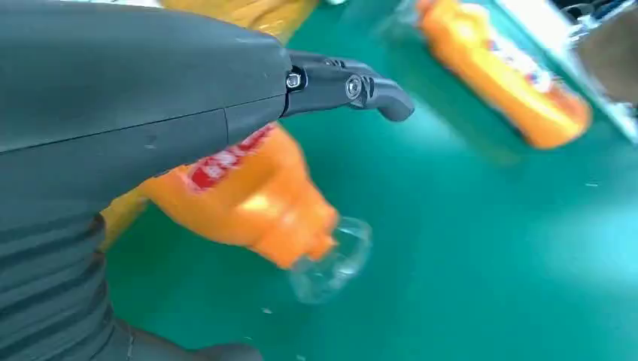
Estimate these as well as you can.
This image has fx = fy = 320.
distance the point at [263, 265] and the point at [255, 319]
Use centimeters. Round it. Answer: ~3 centimeters.
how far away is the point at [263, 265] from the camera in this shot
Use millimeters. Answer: ~219 millimeters.
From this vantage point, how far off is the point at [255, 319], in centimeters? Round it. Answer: ~20 centimeters.
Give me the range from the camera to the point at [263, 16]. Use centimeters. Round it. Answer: ~31 centimeters.
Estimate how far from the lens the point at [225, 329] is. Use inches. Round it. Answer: ~8 inches.
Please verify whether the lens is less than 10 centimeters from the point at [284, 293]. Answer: No.
